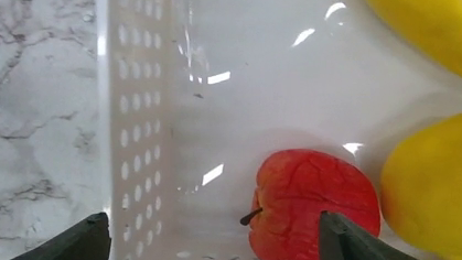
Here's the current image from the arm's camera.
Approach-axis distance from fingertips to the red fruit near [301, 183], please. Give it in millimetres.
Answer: approx. 46 mm
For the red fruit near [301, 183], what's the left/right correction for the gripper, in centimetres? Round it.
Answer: right by 4 cm
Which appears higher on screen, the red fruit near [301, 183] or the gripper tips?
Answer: the red fruit near [301, 183]
